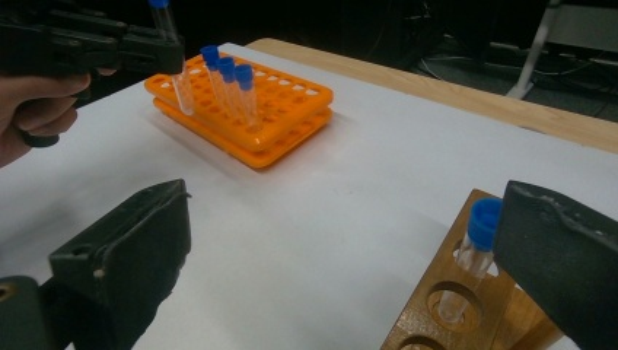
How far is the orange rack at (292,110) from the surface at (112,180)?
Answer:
218 millimeters.
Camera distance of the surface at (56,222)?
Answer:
315 millimeters.
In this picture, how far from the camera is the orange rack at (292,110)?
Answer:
339 millimeters.
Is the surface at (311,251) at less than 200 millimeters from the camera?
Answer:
No.
